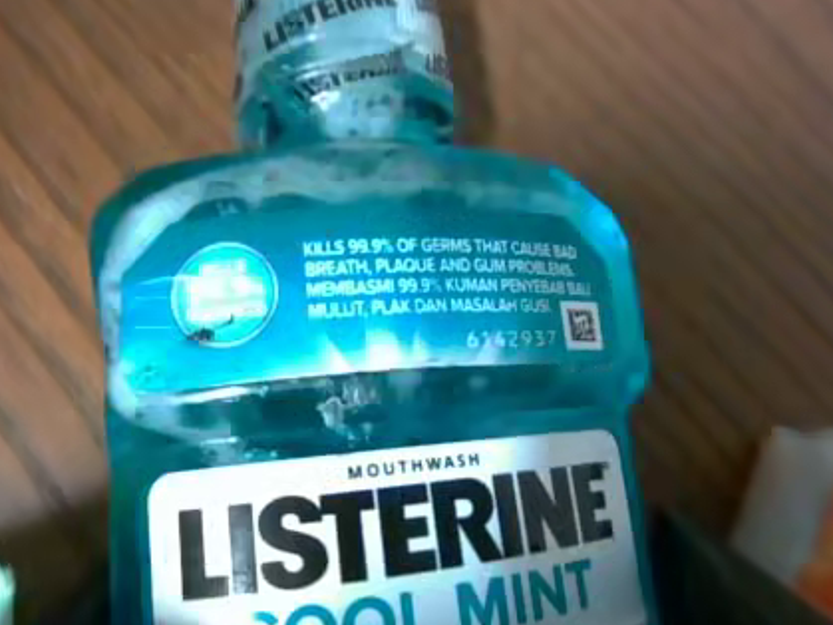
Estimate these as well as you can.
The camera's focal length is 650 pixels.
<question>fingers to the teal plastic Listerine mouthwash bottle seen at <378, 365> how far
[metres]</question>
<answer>0.042 m</answer>
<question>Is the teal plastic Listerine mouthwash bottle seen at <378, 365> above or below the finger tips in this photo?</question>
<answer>above</answer>
